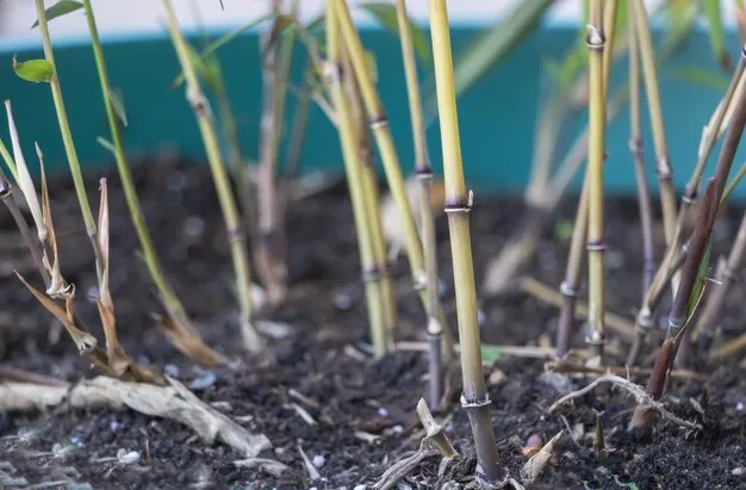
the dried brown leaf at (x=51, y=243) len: 7.7 centimetres
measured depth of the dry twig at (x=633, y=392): 72.2 centimetres
